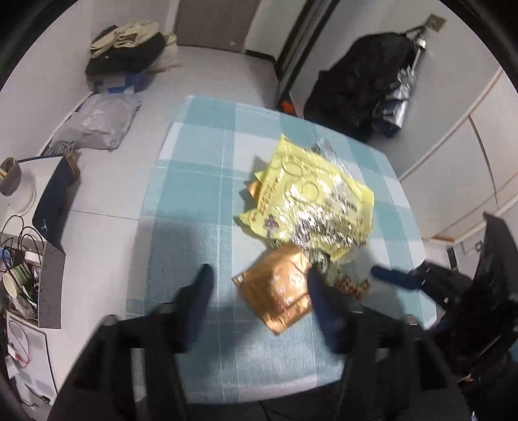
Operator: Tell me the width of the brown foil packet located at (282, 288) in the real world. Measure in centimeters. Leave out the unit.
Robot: 6.1
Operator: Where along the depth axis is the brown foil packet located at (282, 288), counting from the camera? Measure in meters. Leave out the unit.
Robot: 0.155
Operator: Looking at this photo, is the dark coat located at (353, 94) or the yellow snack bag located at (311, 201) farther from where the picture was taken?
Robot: dark coat
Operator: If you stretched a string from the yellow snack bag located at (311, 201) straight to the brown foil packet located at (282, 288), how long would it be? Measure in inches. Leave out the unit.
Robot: 3.2
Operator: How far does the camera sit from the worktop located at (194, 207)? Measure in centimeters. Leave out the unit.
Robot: 17.8
